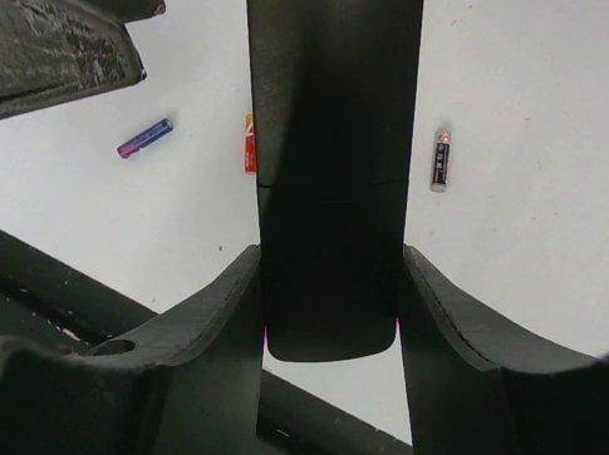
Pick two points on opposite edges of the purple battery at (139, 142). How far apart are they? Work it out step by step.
True span ≈ 4.5 cm
Edges: (120, 154), (171, 123)
Apparent span = √((171 − 120)² + (154 − 123)²) = 60 px
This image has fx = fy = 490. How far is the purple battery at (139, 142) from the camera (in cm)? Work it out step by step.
Depth = focal length × true span / apparent span = 490 × 4.5 / 60 = 36.8 cm
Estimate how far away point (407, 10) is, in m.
0.106
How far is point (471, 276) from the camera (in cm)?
33.3
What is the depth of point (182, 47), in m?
0.377
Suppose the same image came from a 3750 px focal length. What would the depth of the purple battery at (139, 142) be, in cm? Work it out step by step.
Depth = focal length × true span / apparent span = 3750 × 4.5 / 60 = 281.2 cm
